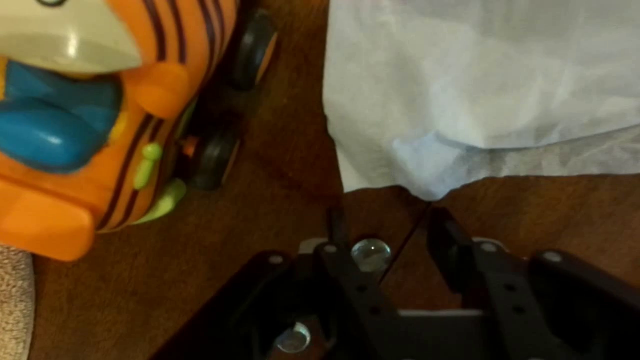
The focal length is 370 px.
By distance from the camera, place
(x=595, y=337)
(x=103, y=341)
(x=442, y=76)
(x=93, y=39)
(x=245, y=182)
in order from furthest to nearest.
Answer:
(x=103, y=341)
(x=245, y=182)
(x=442, y=76)
(x=595, y=337)
(x=93, y=39)

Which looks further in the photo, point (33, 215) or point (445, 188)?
point (445, 188)

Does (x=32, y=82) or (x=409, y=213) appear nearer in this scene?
(x=32, y=82)

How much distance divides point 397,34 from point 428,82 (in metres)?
0.022

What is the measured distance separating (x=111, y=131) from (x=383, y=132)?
0.312 ft

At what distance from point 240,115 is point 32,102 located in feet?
0.232

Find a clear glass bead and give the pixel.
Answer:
[371, 255]

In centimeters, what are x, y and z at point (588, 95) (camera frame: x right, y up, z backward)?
(10.3, 3.4, -14.3)

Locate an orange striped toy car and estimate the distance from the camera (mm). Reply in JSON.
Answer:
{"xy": [170, 90], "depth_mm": 96}

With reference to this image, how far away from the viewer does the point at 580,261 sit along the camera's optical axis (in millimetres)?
117

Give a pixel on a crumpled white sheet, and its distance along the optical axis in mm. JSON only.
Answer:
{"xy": [475, 74], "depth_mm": 144}

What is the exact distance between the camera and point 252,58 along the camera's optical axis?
123mm

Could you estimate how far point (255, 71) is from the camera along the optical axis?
0.127m

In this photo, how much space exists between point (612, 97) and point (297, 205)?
0.135 metres

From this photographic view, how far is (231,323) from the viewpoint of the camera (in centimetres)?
9.0

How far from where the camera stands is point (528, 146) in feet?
0.506

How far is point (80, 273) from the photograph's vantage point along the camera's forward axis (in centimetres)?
18.2

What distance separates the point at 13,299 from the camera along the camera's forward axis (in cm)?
17.2

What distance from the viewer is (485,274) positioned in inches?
4.04

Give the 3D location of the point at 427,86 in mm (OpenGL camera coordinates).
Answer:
(41, 38, -144)
